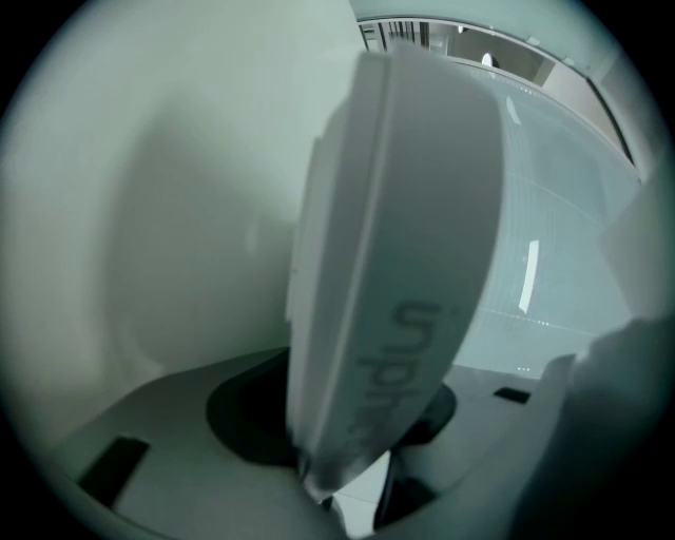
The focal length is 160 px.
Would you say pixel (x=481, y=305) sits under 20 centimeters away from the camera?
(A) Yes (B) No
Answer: (B) No
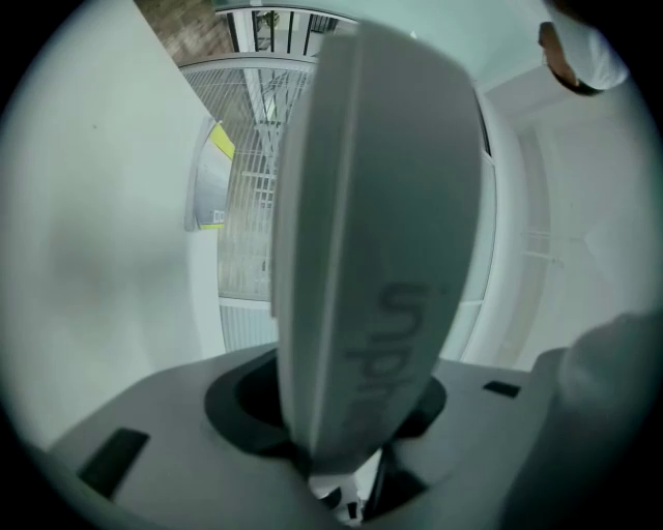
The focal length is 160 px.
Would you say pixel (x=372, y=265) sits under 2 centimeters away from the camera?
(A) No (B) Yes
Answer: (A) No
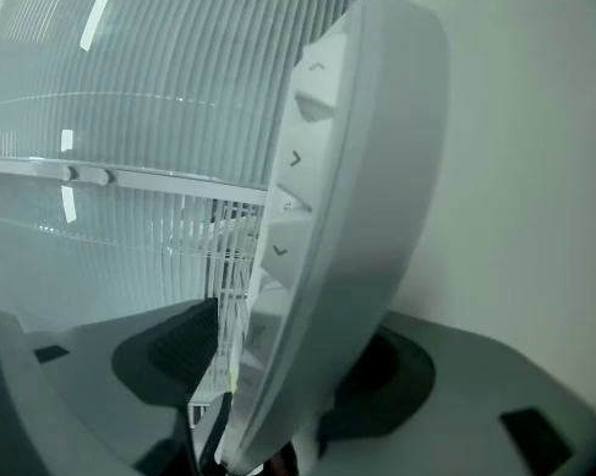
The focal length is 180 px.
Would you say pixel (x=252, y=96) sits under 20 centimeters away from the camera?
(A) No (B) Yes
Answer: (A) No
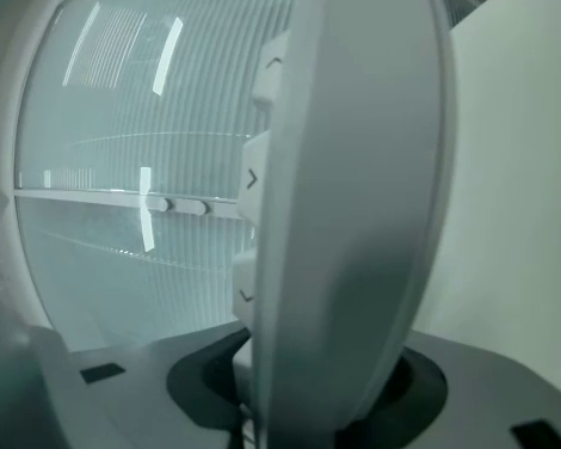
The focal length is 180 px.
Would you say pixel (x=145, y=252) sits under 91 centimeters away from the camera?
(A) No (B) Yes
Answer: (B) Yes
